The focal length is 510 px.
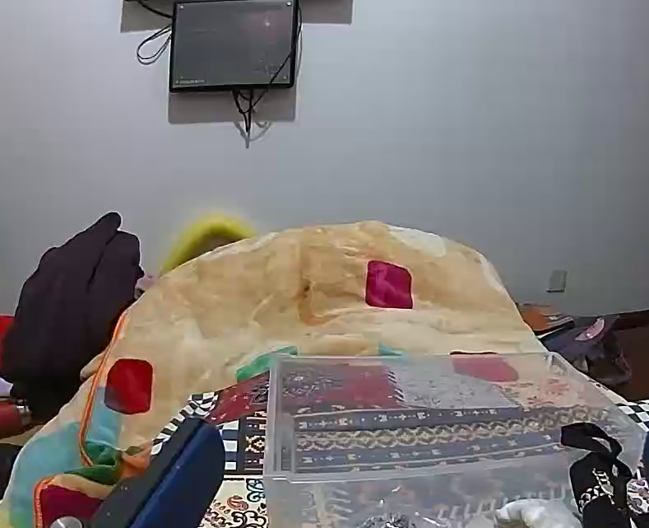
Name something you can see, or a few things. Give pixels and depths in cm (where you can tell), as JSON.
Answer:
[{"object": "black studded headband", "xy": [608, 513], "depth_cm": 20.9}, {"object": "clear plastic bin", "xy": [427, 431]}, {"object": "yellow quilt", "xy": [312, 299], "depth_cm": 84.4}]

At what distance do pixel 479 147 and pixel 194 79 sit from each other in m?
0.990

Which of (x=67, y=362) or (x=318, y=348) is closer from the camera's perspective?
(x=318, y=348)

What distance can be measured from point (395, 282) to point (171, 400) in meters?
0.430

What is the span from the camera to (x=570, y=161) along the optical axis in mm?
1744

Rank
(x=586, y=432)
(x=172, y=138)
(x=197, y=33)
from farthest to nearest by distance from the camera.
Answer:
(x=172, y=138) > (x=197, y=33) > (x=586, y=432)

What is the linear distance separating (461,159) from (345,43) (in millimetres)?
569

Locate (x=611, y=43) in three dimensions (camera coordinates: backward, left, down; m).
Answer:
(-1.624, -1.084, -0.896)

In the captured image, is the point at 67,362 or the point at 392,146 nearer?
the point at 67,362

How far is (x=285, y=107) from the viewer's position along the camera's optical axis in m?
1.586

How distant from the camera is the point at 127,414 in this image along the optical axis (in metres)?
0.662

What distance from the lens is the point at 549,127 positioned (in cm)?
169.7

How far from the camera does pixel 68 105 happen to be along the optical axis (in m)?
1.488

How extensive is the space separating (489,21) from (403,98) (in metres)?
0.425

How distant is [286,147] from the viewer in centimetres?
162.2

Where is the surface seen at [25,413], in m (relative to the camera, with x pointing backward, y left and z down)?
(-0.785, 0.564, 0.257)

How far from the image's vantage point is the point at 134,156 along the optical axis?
5.140 ft

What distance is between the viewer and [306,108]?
1.593 m
